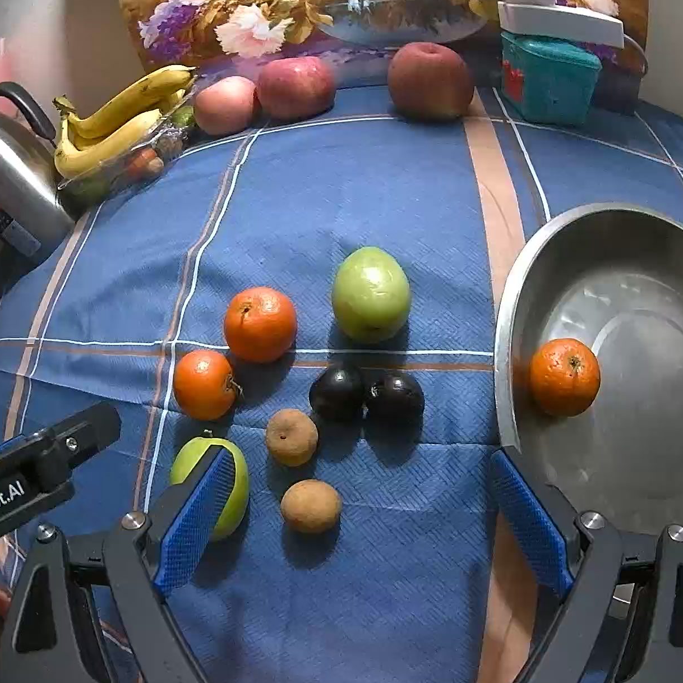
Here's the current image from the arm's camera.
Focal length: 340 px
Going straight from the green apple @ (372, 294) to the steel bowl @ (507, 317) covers 6.1 centimetres.
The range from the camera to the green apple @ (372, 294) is 15.1 centimetres.
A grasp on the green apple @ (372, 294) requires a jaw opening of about 3.7 centimetres.
